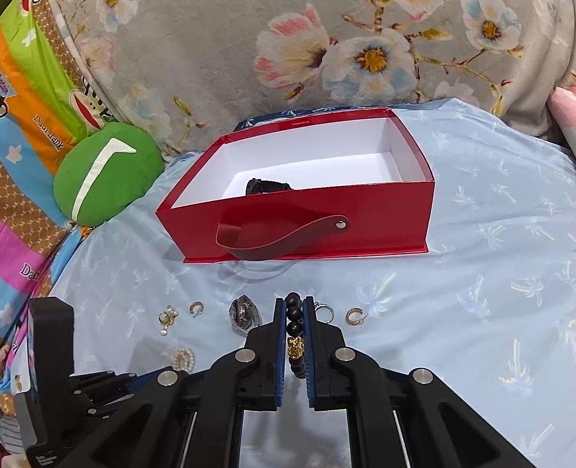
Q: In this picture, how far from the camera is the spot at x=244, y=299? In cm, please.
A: 26.0cm
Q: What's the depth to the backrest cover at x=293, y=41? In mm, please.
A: 414mm
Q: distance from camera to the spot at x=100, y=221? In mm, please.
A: 573mm
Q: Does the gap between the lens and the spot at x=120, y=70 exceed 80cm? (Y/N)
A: N
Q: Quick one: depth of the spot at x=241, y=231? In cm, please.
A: 27.8cm
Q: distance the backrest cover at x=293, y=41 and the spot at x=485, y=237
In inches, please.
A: 19.7in
